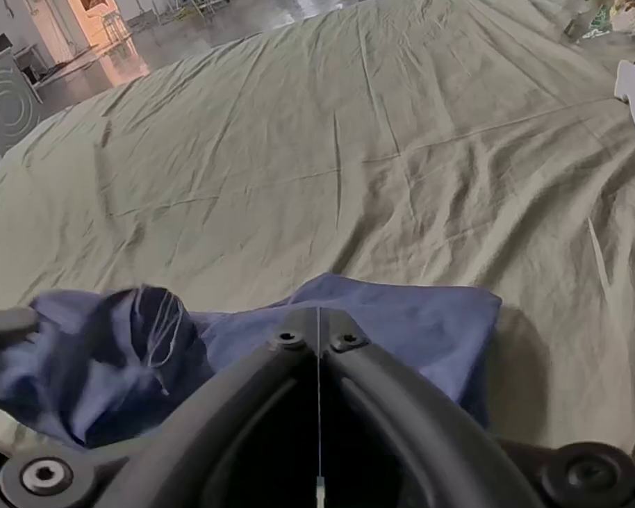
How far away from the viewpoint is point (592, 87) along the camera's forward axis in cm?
39.6

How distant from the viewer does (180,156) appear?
0.622m

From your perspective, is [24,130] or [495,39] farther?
[24,130]

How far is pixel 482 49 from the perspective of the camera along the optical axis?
541 mm

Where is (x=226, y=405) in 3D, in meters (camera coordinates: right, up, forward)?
(-0.017, -0.030, 0.074)

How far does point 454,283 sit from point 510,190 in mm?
118

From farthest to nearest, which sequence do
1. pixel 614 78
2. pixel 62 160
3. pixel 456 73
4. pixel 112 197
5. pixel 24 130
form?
pixel 24 130 > pixel 62 160 > pixel 112 197 > pixel 456 73 > pixel 614 78

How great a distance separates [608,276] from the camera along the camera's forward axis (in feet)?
0.860

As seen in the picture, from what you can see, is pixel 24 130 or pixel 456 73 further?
pixel 24 130

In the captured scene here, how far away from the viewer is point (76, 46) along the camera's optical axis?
595.7 cm

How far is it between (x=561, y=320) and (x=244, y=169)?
426 mm

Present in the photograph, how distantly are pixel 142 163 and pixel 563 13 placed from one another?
81.7cm

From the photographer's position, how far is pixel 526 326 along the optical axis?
10.61 inches

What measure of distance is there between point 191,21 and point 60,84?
236.8 centimetres

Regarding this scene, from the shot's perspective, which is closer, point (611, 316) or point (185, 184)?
point (611, 316)

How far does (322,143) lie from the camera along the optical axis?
1.690 ft

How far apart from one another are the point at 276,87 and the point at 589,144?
54.8 centimetres

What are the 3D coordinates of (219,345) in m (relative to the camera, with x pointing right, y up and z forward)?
(-0.074, -0.073, 0.299)

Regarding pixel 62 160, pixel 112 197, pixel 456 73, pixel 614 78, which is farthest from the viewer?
pixel 62 160

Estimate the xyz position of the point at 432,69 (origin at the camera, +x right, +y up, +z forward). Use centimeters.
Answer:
(18.5, 28.3, 55.4)

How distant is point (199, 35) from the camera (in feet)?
11.984

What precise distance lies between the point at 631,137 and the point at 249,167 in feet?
1.584

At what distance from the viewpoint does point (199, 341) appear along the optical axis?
0.305 meters
